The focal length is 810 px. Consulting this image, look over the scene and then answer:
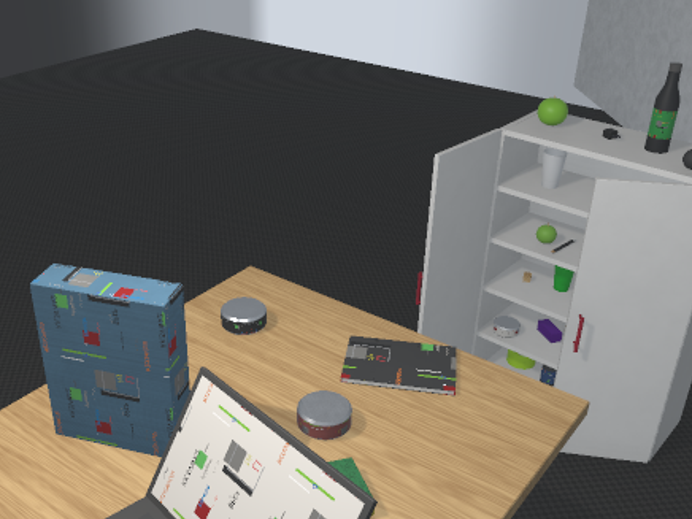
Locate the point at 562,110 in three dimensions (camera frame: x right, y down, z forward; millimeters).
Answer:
(610, -421, 2347)

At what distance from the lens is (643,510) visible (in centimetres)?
227.2

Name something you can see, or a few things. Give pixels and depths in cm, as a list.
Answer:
- box (113, 356): 111.3 cm
- can (243, 316): 146.7 cm
- book (400, 365): 139.8 cm

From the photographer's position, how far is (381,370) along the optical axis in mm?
1384

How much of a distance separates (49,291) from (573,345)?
1588mm

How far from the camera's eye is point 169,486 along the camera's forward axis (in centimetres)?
107.5

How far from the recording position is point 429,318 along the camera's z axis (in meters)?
2.43

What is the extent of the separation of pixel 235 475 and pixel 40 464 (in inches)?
13.55

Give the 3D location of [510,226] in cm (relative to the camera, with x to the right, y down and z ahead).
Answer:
(51.3, -10.4, 259.0)

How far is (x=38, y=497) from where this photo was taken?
1101 mm

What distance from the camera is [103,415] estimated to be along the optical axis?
3.843 feet

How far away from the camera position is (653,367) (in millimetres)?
2282

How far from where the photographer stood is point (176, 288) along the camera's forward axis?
3.588 ft
